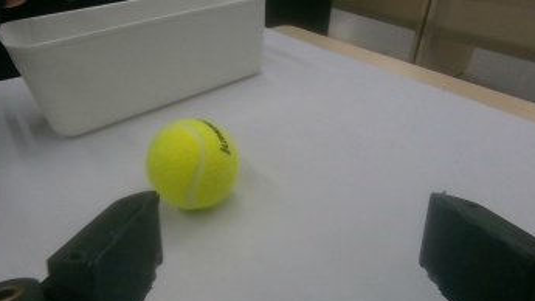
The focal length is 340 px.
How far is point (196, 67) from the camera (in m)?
0.386
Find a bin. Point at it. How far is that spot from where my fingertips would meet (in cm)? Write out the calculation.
Where the fingertips would meet: at (286, 205), depth ≈ 11.2 cm
Bin: at (141, 59), depth ≈ 34.2 cm
Ahead = object depth - fingertip depth = 34.2 - 11.2 = 23.0 cm
Right of the fingertips ≈ -12.9 cm
Down from the fingertips ≈ -13.5 cm
Straight-line distance = √(ahead² + right² + down²) = √(23.0² + (-12.9)² + (-13.5)²) = 29.6 cm
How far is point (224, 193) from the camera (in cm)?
24.2
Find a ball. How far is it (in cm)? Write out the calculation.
Position in the image: (193, 163)
Edge pixels: (146, 164), (239, 164)
Size in the image = 239 - 146 = 93 px
Actual size ≈ 6.4 cm
Depth = focal length · actual size / size in the image = 340 · 6.4 / 93 = 23.4 cm
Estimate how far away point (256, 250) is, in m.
0.233
